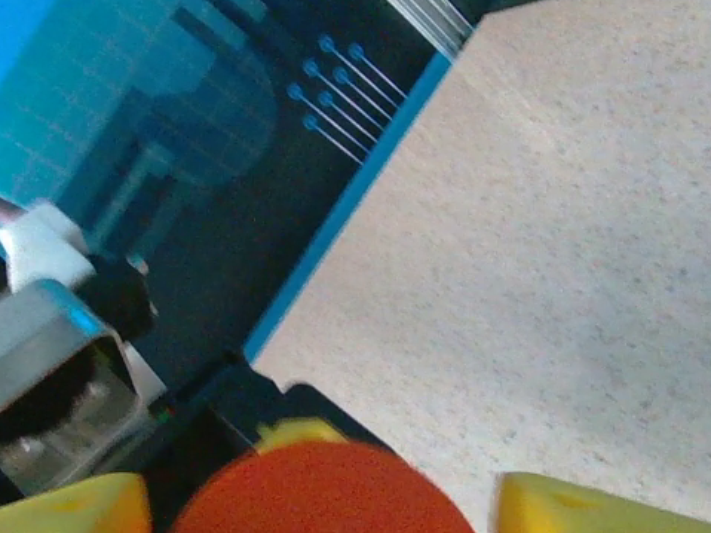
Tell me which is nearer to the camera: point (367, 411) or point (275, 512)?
point (275, 512)

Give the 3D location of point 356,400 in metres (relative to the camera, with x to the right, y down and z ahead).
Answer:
(0.001, 0.121, 0.526)

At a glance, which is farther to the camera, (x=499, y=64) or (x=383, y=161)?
(x=383, y=161)

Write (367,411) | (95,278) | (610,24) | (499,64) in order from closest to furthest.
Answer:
(95,278), (367,411), (610,24), (499,64)

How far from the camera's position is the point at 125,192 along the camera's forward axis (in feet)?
2.256

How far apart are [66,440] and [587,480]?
0.293 m

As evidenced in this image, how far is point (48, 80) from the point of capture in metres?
0.628

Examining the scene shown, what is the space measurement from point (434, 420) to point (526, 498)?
370mm

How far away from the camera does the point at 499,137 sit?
582 mm

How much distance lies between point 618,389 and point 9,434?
326 mm

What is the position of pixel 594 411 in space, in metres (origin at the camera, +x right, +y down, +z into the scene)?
(0.141, 0.086, 0.350)

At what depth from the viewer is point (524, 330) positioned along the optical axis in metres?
0.424

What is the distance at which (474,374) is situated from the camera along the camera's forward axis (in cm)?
43.7

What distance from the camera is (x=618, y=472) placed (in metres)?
0.320

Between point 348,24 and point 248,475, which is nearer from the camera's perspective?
point 248,475

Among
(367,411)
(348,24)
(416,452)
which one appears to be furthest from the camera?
(348,24)

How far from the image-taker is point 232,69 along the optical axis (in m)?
0.711

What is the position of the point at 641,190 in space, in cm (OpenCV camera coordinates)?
(19.6, -5.2, 41.6)

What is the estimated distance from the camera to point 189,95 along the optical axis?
69.6 cm

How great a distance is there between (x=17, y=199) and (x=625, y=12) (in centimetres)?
65.1

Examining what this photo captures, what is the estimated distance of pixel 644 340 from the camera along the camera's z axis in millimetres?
352

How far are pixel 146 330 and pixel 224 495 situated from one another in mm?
76

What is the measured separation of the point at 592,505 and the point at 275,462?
0.045m
